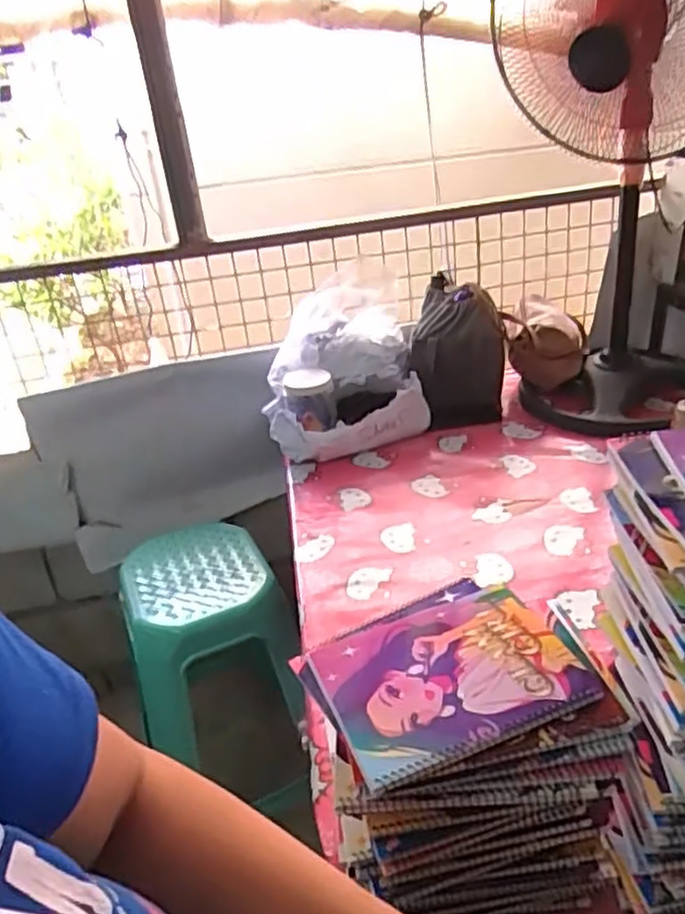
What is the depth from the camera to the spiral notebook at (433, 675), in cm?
58.6
